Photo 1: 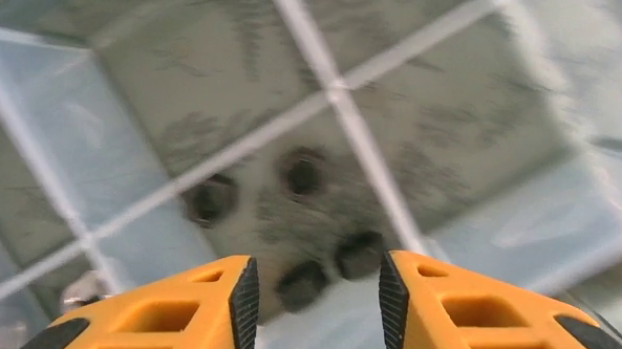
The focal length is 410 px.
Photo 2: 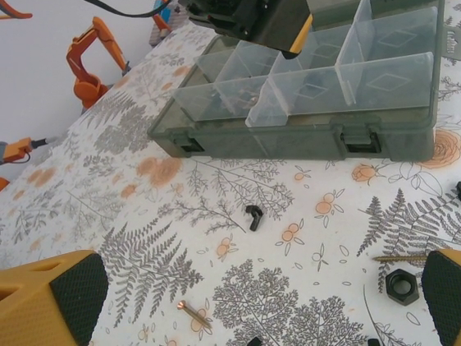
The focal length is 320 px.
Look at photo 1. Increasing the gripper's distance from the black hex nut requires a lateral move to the right.
